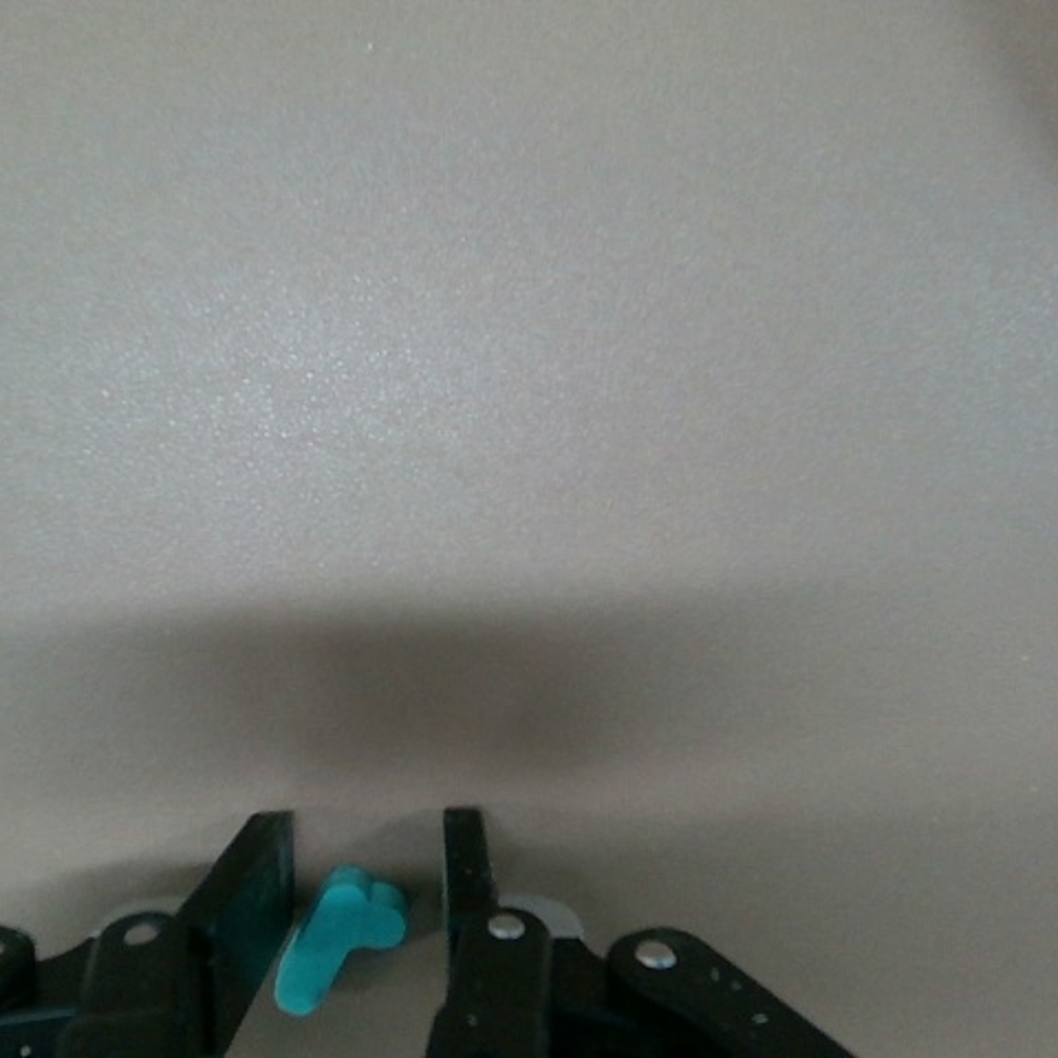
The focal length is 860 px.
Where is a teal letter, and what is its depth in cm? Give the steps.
Pixel: (336, 935)
Opposite edges: (297, 1015), (382, 882)
Span in pixels = √((382 − 297)² + (1015 − 882)²) = 158 px
True span ≈ 2.7 cm
Depth = focal length × true span ÷ span in pixels = 860 × 2.7 ÷ 158 = 14.7 cm
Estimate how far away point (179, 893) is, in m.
0.15
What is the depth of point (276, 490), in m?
0.15
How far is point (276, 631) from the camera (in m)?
0.15
